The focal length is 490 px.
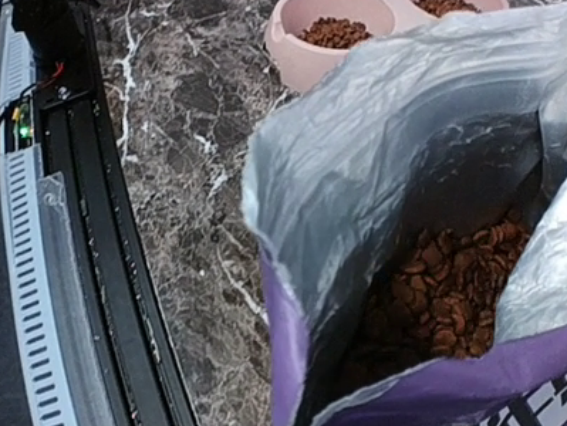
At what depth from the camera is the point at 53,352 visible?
35.1 cm

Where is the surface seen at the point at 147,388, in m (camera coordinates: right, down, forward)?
(-0.103, 0.130, 0.339)

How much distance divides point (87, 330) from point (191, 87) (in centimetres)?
27.4

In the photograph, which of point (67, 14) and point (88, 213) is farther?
point (67, 14)

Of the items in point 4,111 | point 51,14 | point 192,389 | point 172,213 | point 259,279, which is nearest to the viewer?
point 192,389

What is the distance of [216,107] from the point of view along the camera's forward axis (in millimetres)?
486

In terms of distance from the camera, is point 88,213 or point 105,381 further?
point 88,213

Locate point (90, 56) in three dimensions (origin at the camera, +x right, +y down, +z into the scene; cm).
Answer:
(-23.2, -19.2, 53.9)

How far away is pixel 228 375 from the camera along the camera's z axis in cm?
34.4

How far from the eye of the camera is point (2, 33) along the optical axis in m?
0.592

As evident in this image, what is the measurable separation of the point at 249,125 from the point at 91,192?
164 millimetres

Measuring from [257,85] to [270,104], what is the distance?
0.032 meters

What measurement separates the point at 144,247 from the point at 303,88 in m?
0.224

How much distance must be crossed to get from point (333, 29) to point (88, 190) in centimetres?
32.0

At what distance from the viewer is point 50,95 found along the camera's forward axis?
50.1cm

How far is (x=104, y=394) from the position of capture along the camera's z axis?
33.4 centimetres

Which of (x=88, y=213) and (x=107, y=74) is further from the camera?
(x=107, y=74)

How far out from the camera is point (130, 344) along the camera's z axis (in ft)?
1.174

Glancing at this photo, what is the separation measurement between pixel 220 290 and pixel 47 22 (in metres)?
0.350

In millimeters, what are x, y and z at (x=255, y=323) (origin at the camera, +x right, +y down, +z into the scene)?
(-22, 83, 363)

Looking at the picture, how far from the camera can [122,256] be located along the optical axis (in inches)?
15.81

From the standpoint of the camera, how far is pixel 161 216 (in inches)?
16.49

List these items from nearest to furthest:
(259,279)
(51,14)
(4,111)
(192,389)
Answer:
1. (192,389)
2. (259,279)
3. (51,14)
4. (4,111)
